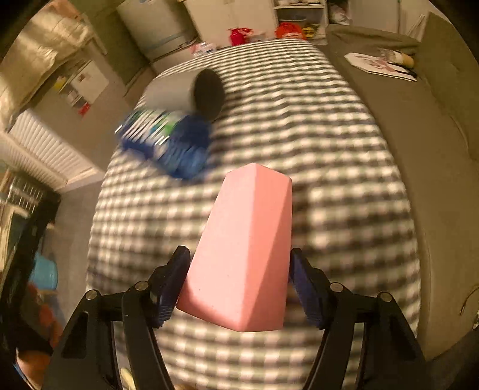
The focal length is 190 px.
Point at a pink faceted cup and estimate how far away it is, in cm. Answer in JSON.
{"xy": [245, 249], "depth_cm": 8.8}
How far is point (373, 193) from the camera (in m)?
0.13
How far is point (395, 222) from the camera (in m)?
0.12
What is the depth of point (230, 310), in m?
0.07
